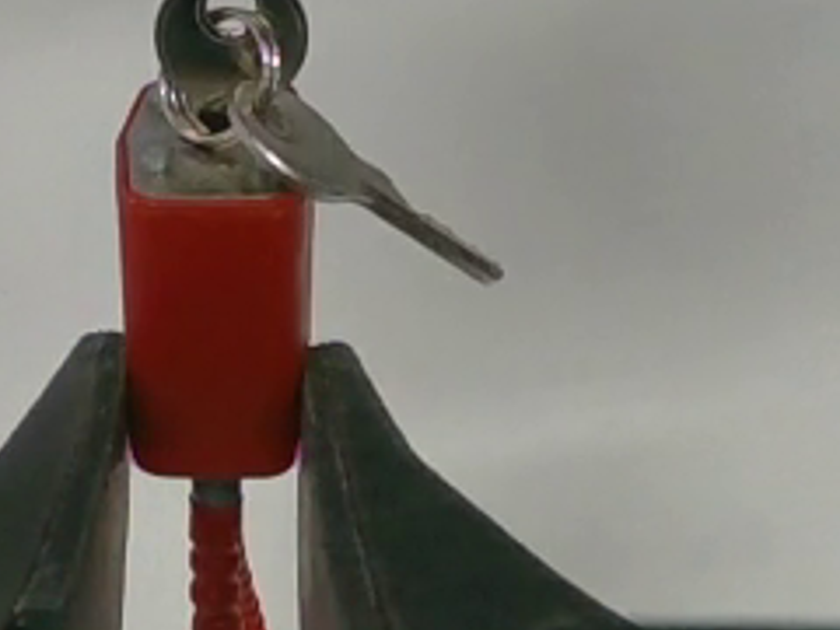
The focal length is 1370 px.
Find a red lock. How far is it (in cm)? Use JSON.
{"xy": [218, 232], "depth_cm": 12.0}
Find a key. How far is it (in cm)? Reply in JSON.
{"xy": [281, 127], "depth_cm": 12.4}
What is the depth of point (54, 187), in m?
0.382
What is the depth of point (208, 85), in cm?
12.4
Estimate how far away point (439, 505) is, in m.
0.098
